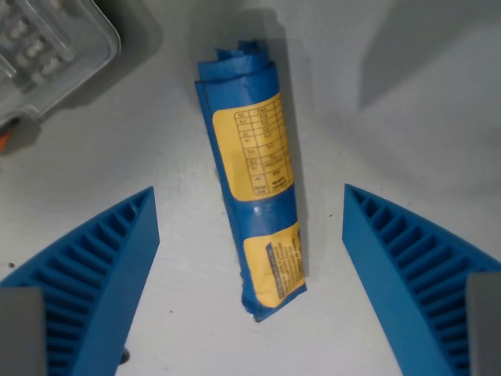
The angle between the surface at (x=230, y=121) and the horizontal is 19°.
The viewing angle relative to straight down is 25°.
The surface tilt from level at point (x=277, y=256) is 12°.
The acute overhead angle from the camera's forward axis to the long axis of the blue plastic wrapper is 7°.
